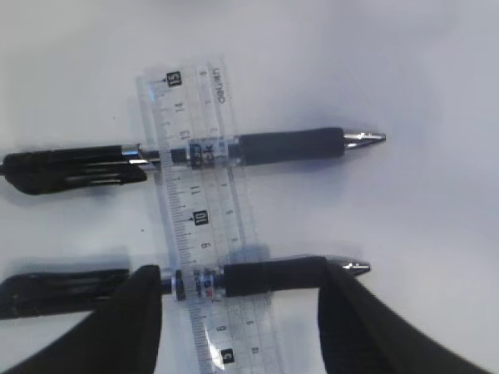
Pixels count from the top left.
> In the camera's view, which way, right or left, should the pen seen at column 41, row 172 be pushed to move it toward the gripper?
Right.
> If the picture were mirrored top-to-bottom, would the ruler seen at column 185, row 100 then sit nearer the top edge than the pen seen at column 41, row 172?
No.
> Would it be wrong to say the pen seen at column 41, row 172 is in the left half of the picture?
No.
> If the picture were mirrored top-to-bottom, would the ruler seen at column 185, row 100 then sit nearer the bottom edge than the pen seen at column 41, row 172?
Yes.
